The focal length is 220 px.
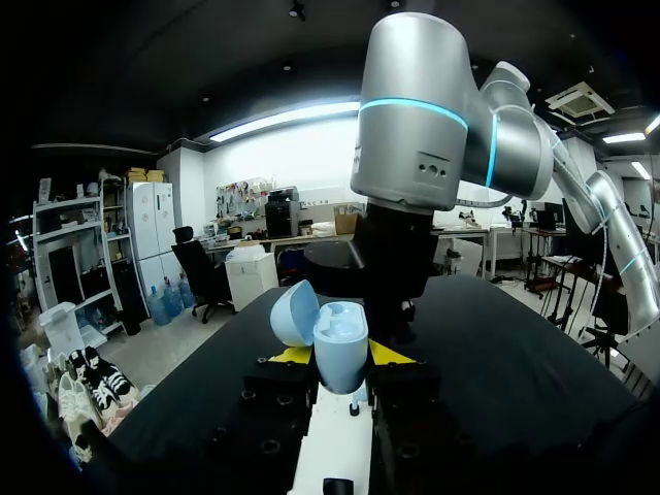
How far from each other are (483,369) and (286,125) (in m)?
3.683

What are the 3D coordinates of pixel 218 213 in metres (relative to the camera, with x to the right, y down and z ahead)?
(-2.202, -0.794, 3.258)

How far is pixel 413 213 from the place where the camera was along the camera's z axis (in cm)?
16.4

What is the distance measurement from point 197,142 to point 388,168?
13.825 feet

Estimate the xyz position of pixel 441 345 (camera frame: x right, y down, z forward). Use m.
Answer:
(0.156, 0.139, 0.307)

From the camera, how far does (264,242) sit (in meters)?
2.589

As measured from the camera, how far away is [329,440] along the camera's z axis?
0.158 meters

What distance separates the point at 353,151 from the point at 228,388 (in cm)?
321.2

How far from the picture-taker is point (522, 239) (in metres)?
2.741

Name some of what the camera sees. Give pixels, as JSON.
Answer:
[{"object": "open pale-blue plastic earbud case", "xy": [330, 328]}]

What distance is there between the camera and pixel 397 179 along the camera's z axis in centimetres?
14.1

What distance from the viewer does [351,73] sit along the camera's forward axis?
2216 millimetres

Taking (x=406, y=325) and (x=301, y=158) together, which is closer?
(x=406, y=325)

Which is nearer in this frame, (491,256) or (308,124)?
(491,256)

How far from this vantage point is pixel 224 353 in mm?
324

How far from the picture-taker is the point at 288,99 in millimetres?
2391

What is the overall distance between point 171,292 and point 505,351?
10.228ft

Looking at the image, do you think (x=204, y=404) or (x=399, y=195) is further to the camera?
(x=204, y=404)
